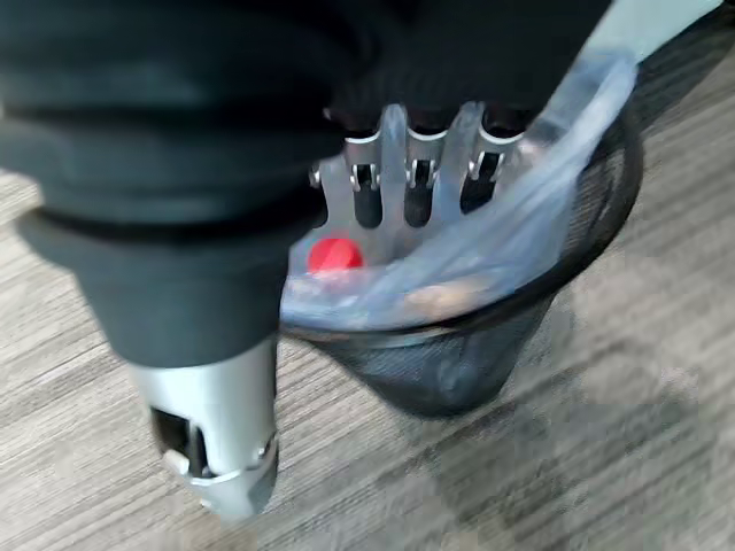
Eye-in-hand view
- Looking at this photo, is the surface at 698,173 farther from the camera than the surface at 262,361? Return a boolean.
- true
- For this photo, is the surface at 660,468 or the surface at 275,318 closer to the camera? Answer in a sentence.
- Between the surface at 660,468 and the surface at 275,318, the one that comes first in depth is the surface at 275,318.
- Compute the depth of the surface at 277,287 in camera coordinates. Answer in millimeters. Answer in a sentence.
- The distance between the lens and the surface at 277,287 is 86 mm.
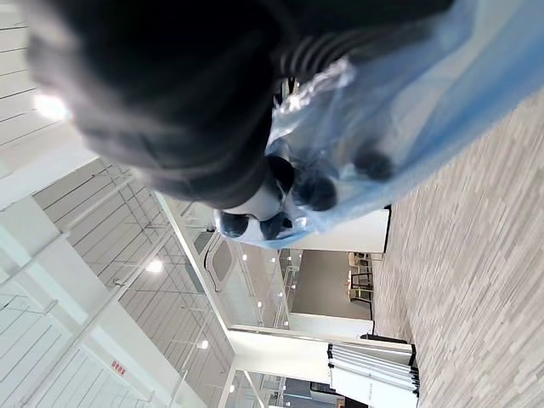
- Looking at this photo, is the surface at 181,161 farther from the camera than the surface at 329,111? Return a boolean.
- false
- For this photo, is the surface at 337,165 or the surface at 506,351 closer to the camera? Answer in a sentence.
- Between the surface at 337,165 and the surface at 506,351, the one that comes first in depth is the surface at 337,165.
- Compute the depth of the surface at 509,356 in camera coordinates. Answer in millimeters. Answer in a sentence.
- The distance between the lens and the surface at 509,356 is 1166 mm.
